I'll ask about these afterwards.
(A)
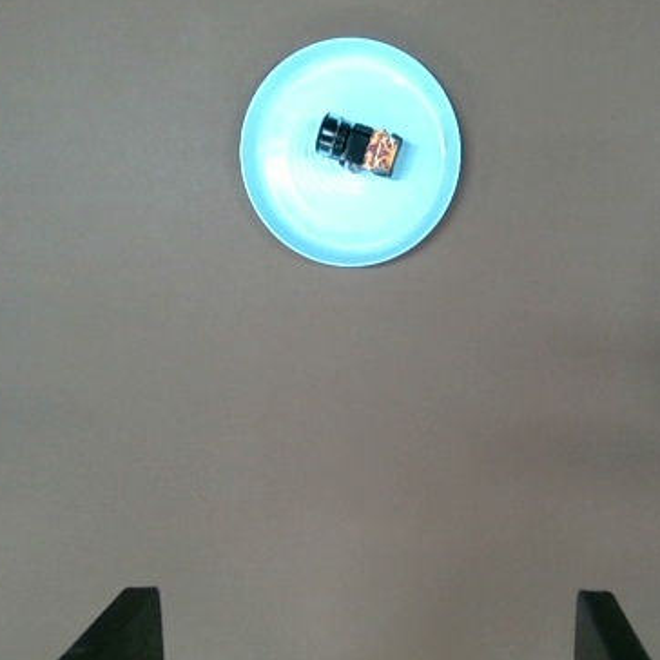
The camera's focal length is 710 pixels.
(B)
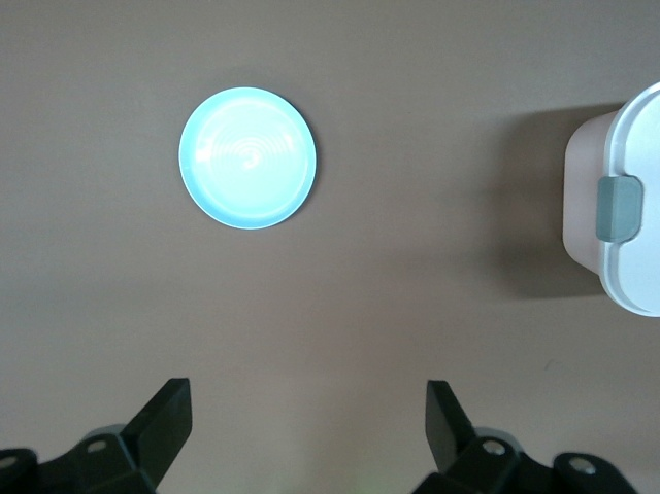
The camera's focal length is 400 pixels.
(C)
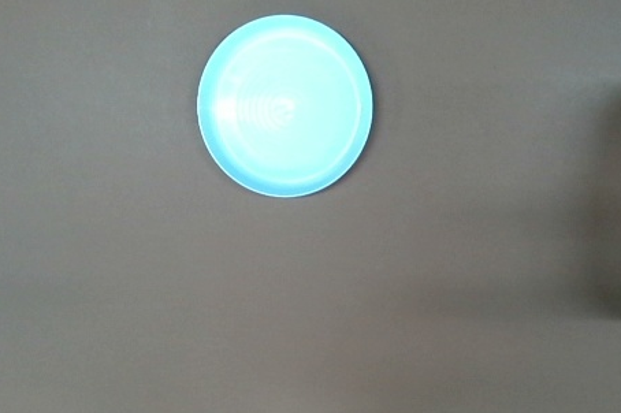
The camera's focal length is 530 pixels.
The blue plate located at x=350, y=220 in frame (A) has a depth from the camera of 61 cm.
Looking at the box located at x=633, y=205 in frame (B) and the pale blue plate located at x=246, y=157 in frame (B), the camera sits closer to the box.
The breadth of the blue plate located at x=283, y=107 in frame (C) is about 19 cm.
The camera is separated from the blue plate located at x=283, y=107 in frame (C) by 56 cm.
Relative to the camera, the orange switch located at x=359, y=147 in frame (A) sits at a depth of 57 cm.
